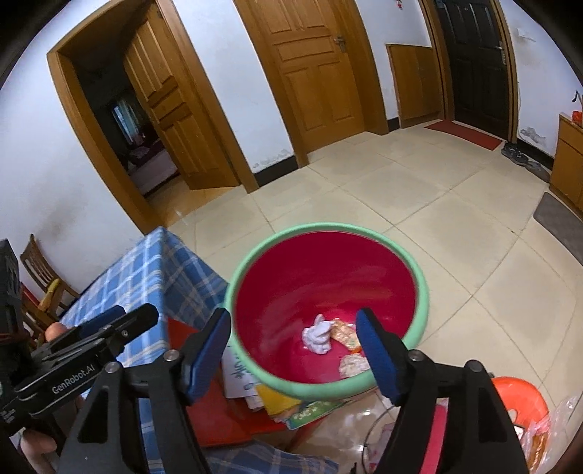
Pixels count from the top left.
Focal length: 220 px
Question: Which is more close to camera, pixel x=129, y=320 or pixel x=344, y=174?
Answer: pixel x=129, y=320

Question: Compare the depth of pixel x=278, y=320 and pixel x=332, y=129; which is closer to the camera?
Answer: pixel x=278, y=320

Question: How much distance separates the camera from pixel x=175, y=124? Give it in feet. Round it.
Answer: 5ft

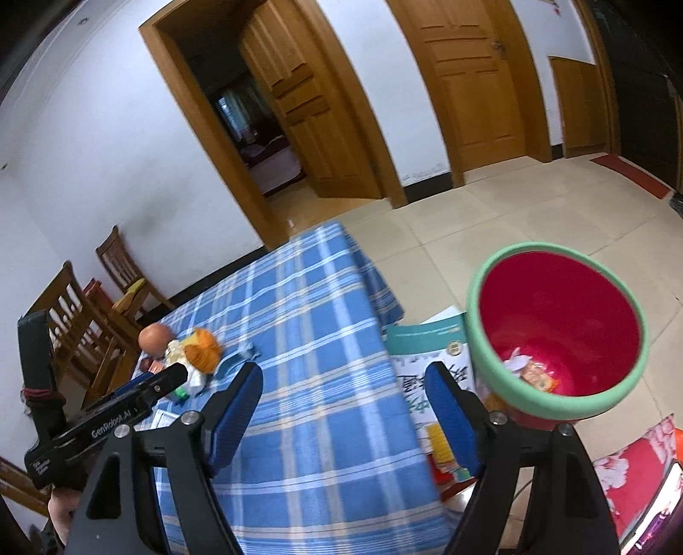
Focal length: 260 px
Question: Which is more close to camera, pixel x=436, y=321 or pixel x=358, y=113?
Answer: pixel x=436, y=321

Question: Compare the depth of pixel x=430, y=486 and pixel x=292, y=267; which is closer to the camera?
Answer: pixel x=430, y=486

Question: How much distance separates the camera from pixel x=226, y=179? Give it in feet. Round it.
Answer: 4ft

